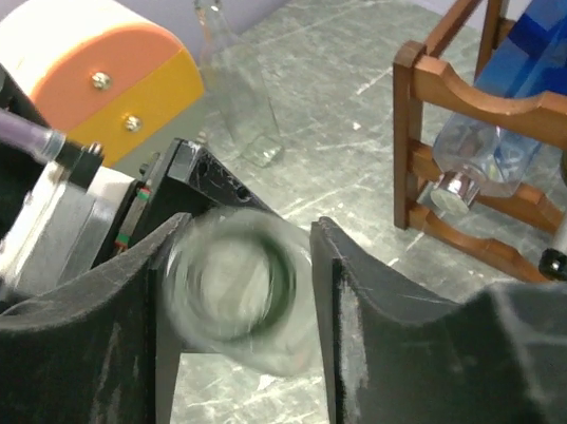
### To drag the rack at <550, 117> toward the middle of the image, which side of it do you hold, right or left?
Left

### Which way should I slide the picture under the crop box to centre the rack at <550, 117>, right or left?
Left

